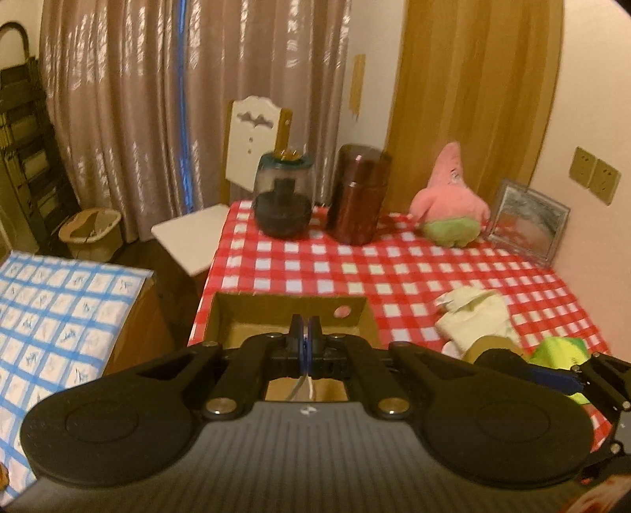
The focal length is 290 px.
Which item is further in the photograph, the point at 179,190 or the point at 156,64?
the point at 179,190

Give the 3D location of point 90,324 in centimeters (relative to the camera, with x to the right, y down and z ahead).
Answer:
(-61.8, 21.2, 65.1)

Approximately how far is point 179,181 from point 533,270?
1.643 metres

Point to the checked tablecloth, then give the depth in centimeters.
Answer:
(394, 268), 56.2 centimeters

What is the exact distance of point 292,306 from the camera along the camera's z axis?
1.300ft

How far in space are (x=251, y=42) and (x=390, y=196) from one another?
3.455 feet

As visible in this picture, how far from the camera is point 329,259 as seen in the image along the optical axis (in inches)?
22.32

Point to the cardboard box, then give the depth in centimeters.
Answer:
(245, 312), 39.7 centimeters

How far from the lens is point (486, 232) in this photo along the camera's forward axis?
2.161 ft

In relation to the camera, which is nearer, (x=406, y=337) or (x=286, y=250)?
(x=406, y=337)

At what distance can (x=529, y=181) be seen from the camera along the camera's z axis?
0.695m

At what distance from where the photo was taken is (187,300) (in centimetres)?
136.6

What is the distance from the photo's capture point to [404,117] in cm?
60.4

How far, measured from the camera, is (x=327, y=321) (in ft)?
1.369

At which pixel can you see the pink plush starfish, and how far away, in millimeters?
(450, 197), 582 millimeters

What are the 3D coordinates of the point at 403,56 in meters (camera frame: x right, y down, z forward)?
(0.211, -0.422, 0.518)

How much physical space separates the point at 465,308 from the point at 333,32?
133.6 cm

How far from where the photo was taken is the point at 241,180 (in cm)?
123.3

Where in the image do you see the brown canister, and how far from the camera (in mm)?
[357, 193], 558 mm

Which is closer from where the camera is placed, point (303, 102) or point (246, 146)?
point (246, 146)

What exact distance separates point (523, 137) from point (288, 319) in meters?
0.780
